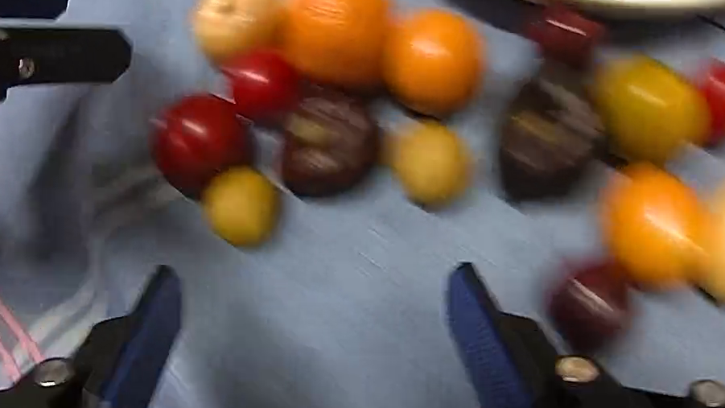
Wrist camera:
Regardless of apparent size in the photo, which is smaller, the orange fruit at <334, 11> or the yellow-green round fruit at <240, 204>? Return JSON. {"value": "yellow-green round fruit"}
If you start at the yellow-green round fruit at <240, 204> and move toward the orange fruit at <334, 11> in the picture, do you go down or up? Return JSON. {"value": "up"}
